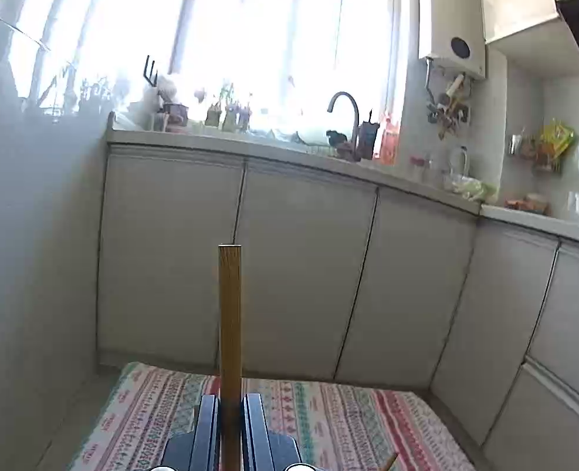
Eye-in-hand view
How far is the spot at pixel (185, 101) from me, looking through this camera?
A. 328.0 cm
B. 222.6 cm
C. 483.1 cm
D. 151.1 cm
Answer:
D
How far is the spot at pixel (400, 261) from me, looking through this camera?
A. 111.2 cm
B. 62.5 cm
Answer:
A
How far is the spot at pixel (254, 448) from me, looking through this camera?
A. 8.0 cm
B. 4.0 cm
Answer:
A
How far is the spot at pixel (97, 243) from me, looking through this camera?
A. 22.4 cm
B. 46.2 cm
C. 95.2 cm
D. 10.9 cm
Answer:
C
